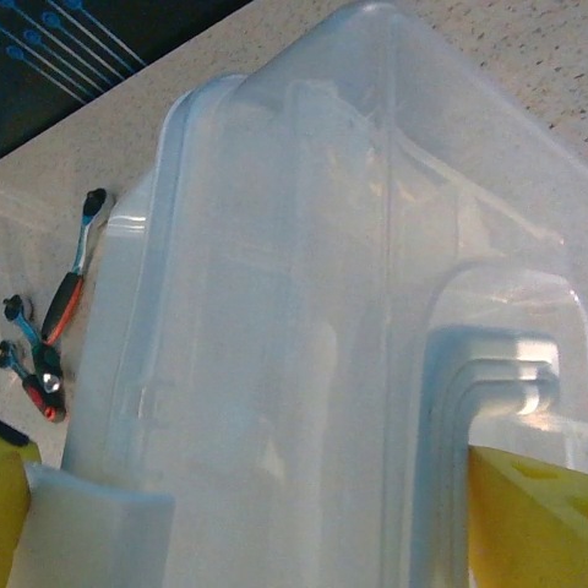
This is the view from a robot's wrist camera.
(1) If I'm looking through this camera, how far away is the white latch at (x=93, y=539) in cm?
Solution: about 8.4 cm
(2) Give me the in-plane correction for aiming the gripper at the white latch at (x=93, y=539). Answer in cm.
Solution: 2.5 cm left, 0.3 cm down
